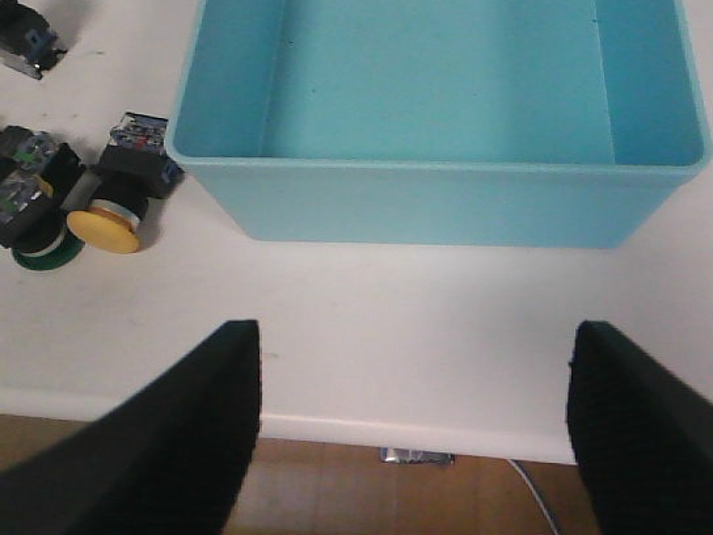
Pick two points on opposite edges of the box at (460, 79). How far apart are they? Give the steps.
Actual size ~ 23.0 cm
Edges: (184, 79), (695, 79)
Size in the image = 695 - 184 = 511 px
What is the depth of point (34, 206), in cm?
32.8
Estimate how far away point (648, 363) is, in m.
0.10
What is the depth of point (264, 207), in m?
0.32
